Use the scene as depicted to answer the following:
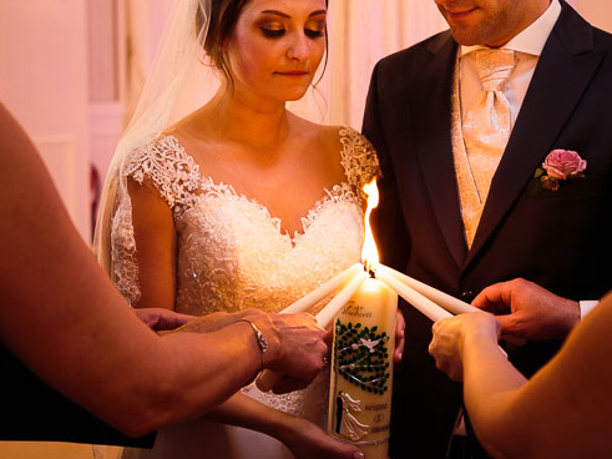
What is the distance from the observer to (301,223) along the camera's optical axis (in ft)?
8.66

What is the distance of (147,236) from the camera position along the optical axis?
250 centimetres

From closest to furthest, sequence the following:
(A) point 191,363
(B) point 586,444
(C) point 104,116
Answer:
1. (B) point 586,444
2. (A) point 191,363
3. (C) point 104,116

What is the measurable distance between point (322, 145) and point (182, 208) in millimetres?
512

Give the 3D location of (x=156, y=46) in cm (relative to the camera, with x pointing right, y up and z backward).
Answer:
(-124, 152, -801)

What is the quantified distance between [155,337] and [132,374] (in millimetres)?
70

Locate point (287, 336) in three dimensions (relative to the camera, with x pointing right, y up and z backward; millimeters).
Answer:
(-34, -195, -1772)

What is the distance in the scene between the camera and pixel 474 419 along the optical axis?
144 cm

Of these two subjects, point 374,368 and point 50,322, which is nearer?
point 50,322

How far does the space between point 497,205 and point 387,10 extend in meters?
7.16

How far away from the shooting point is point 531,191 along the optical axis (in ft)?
7.77

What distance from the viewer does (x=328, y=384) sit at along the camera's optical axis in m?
2.61

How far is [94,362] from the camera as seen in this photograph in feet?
4.30

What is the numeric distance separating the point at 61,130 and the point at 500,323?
5516 mm

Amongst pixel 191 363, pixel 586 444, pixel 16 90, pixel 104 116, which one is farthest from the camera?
pixel 104 116

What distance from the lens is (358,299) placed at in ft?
5.87

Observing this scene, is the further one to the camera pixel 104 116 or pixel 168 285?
pixel 104 116

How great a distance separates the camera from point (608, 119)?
2.35 metres

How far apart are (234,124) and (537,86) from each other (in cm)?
83

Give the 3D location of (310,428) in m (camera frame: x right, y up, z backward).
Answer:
(0.01, -0.40, -1.96)

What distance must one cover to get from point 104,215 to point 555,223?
1.20 meters

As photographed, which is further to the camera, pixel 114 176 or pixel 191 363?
pixel 114 176

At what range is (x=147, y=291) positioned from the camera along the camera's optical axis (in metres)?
2.48
